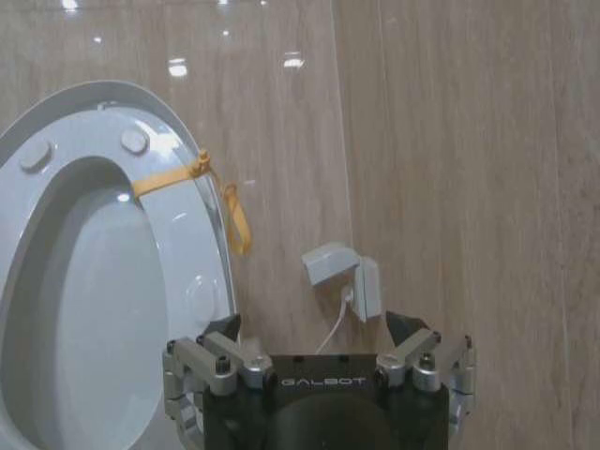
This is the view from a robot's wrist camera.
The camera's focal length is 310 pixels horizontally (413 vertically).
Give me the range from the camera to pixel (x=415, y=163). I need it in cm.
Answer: 48.0 centimetres.
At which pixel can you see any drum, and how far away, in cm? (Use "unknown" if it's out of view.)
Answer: unknown
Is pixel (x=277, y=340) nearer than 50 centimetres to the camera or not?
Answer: Nope.
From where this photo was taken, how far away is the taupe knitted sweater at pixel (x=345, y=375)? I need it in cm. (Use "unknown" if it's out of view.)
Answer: unknown
